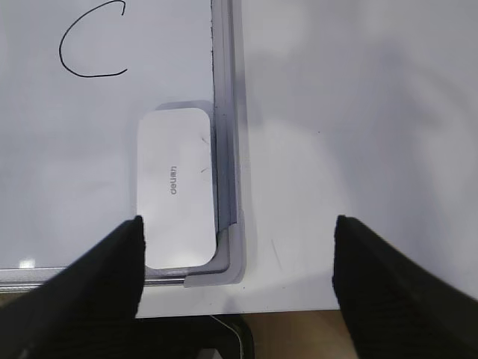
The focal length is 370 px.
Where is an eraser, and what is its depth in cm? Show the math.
Position in the image: (177, 187)
Endpoints: (170, 109), (177, 267)
Apparent size = sqrt((177 - 170)^2 + (267 - 109)^2) = 158 px
Actual size ≈ 13.3 cm
Depth = focal length * actual size / apparent size = 370 * 13.3 / 158 = 31.1 cm
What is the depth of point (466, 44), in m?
0.35
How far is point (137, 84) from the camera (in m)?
0.35
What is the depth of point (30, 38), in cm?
37.3
